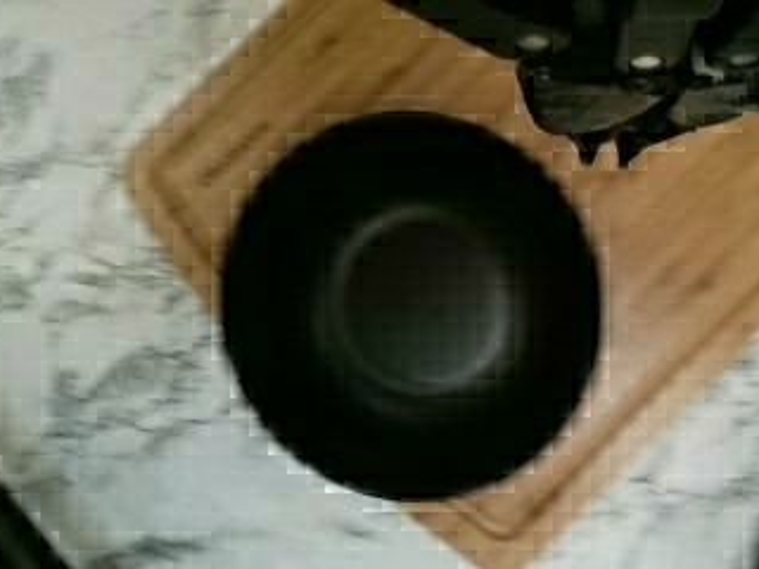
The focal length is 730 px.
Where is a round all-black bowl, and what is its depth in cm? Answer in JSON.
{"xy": [413, 283], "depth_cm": 38.0}
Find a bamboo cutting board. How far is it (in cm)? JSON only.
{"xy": [717, 224], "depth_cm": 38.4}
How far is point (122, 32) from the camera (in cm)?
41.3
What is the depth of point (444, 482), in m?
0.31
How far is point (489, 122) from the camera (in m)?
0.39
